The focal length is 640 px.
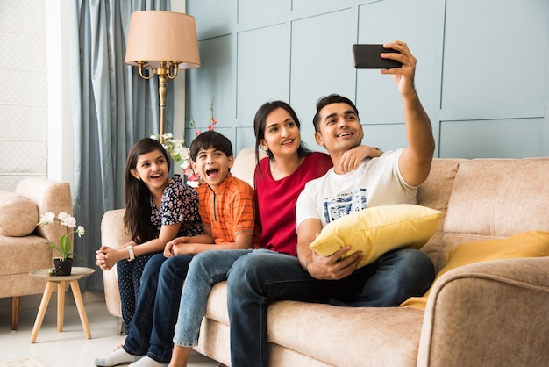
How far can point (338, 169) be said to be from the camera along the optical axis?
7.34 feet

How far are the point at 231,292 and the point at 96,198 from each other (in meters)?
2.17

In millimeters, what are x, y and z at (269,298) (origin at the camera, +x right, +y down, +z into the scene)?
(-15, 364, 2033)

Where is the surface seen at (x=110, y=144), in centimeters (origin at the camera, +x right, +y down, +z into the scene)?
(-101, -24, 397)

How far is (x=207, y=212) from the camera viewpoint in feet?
8.96

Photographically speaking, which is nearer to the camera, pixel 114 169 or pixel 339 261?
pixel 339 261

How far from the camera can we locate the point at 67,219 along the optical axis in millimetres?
3092

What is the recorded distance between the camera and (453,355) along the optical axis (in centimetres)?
143

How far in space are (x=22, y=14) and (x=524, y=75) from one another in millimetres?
3063

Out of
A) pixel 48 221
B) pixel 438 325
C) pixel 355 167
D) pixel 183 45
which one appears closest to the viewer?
pixel 438 325

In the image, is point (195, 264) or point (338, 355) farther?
point (195, 264)

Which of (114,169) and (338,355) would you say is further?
(114,169)

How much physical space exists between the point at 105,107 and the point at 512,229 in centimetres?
268

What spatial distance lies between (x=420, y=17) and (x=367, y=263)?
129 cm

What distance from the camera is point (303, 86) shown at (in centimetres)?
342

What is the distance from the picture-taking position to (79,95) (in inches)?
152

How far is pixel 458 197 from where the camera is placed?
219 centimetres

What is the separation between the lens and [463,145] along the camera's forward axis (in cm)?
262

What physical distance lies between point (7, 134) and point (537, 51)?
3114 mm

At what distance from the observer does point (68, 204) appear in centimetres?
335

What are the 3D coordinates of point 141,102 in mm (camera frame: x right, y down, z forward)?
(-857, -523, 4156)

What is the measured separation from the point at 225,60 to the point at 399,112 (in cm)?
148

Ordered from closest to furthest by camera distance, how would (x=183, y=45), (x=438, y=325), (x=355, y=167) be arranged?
(x=438, y=325)
(x=355, y=167)
(x=183, y=45)
